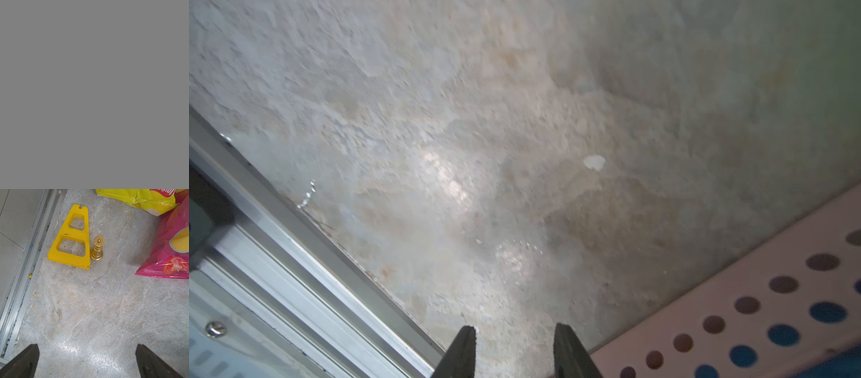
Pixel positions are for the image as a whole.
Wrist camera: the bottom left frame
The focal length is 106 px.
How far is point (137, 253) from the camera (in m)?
0.249
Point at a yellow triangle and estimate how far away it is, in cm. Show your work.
Pixel: (73, 232)
Edge pixels: (67, 264), (82, 206)
Size in pixels = sqrt((82 - 67)**2 + (264 - 206)**2) = 60 px
Physical size ~ 12.8 cm
Depth = focal length * physical size / size in pixels = 106 * 12.8 / 60 = 22.6 cm
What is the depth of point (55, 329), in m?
0.242
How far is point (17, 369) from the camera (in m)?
0.067
